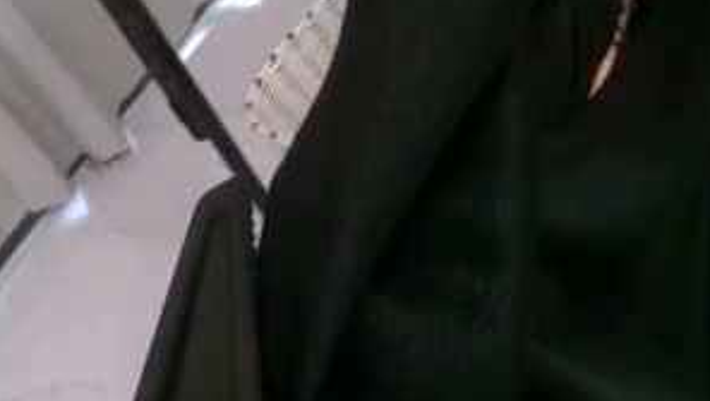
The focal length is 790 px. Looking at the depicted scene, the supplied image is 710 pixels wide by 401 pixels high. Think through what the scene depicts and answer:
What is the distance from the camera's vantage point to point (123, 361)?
51.23 inches

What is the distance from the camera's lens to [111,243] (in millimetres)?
1468

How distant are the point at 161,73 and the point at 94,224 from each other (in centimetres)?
77.8

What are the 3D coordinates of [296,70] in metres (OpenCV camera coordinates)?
(-0.076, -0.159, 0.976)

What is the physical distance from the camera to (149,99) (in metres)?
1.674

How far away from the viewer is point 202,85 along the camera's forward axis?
1.668 meters

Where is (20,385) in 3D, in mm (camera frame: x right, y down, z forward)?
(-605, 336, 1324)

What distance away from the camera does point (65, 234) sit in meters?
1.512

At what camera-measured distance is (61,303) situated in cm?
140.9

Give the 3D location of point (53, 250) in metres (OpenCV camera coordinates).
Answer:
(-0.605, 0.101, 1.493)

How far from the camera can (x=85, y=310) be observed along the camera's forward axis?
54.57 inches

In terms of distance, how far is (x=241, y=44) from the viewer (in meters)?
1.708

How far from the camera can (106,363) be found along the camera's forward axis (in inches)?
51.44
